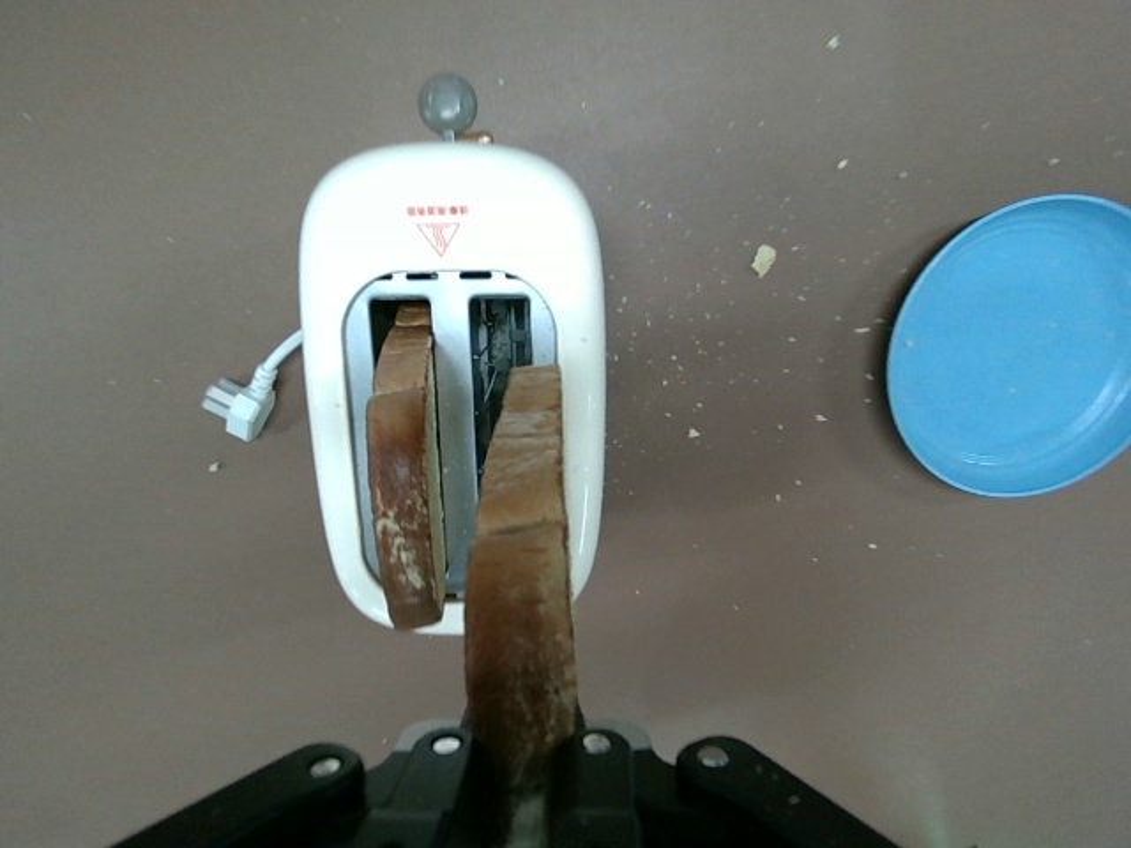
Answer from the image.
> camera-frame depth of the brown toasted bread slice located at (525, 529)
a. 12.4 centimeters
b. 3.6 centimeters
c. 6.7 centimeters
a.
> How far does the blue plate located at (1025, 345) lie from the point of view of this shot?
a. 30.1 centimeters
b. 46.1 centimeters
b.
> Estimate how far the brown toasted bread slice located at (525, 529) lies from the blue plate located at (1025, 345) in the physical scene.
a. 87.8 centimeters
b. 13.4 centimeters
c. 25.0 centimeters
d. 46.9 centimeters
d.
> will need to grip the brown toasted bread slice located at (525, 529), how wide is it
1.8 centimeters
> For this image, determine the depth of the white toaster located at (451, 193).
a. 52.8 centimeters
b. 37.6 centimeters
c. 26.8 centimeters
c.
